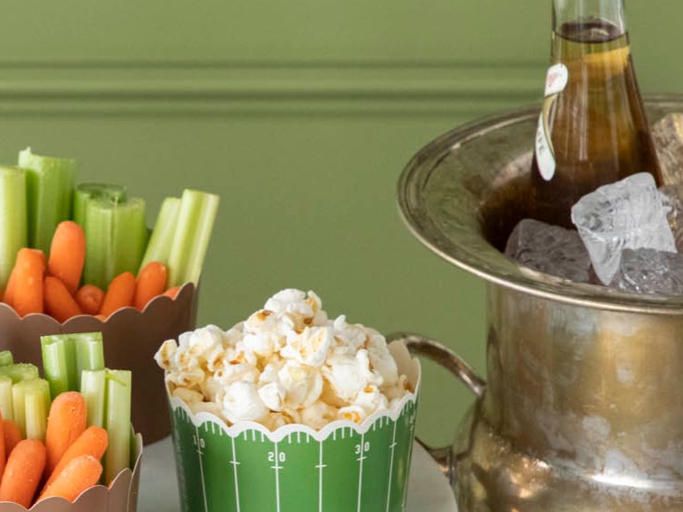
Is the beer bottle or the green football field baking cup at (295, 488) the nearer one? green football field baking cup
